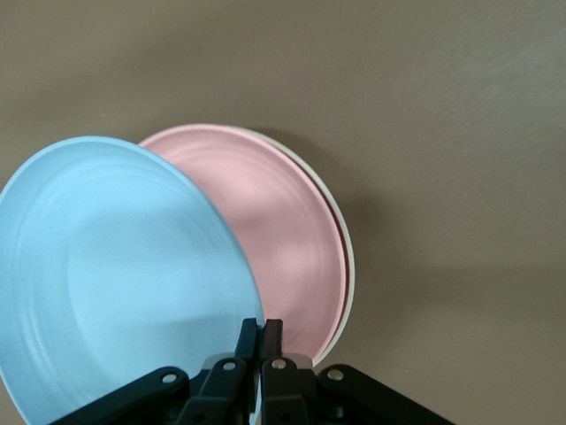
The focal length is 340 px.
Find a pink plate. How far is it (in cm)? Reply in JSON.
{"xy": [283, 240], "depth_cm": 23.7}
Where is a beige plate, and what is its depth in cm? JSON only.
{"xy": [347, 266], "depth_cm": 22.0}
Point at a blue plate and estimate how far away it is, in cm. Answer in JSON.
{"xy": [114, 274], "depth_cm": 18.4}
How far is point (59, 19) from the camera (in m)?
0.287
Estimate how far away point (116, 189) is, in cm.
16.9
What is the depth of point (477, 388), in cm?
22.1
